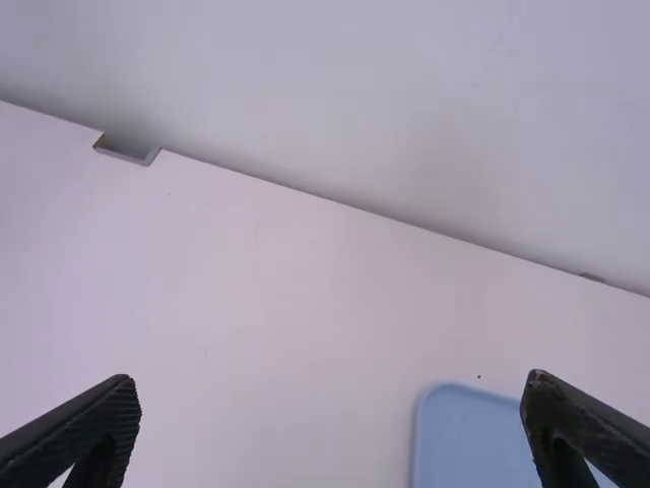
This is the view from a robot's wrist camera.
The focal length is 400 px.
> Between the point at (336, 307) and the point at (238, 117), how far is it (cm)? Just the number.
22
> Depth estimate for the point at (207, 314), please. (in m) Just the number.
0.35
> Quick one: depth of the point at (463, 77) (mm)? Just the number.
341
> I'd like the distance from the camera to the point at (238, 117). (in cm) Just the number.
42
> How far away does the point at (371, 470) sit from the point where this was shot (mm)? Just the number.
309
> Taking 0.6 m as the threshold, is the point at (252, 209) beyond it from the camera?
No
